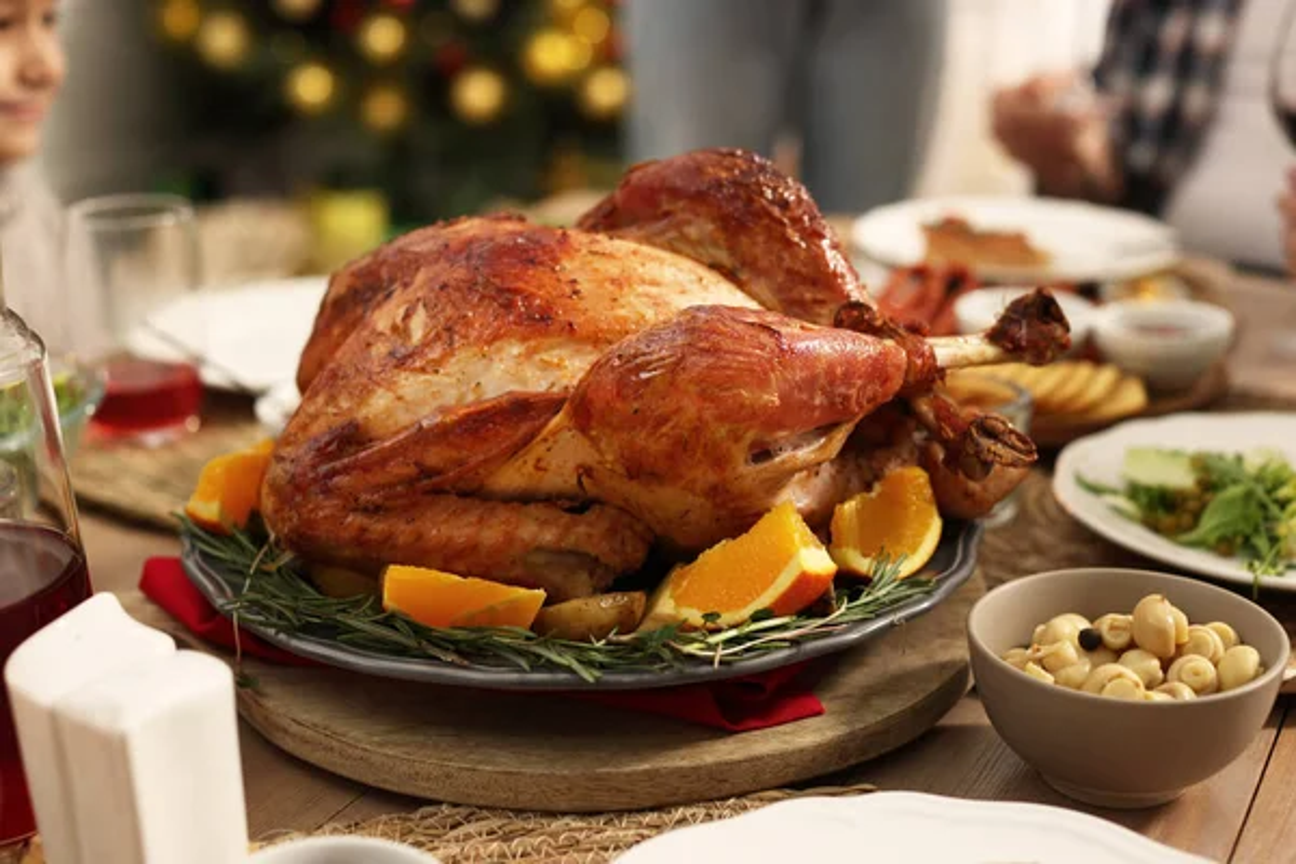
Query: Planning a pinch grasp: is the white bowl of mushrooms seen at (x=1124, y=679) narrower than the 18cm finger gap?
Result: yes
Query: What's the distance to the white bowl of mushrooms seen at (x=1124, y=679) from the camera position in cm?
Result: 95cm
Query: How far does the roasted whole turkey lie from the point of view of this shot in cm?
Result: 99cm
Query: What would the roasted whole turkey measure tip to tip in cm?
Result: 37cm
Query: Give me a length estimate for the white plate seen at (x=1046, y=232). (in cm)
Result: 26cm
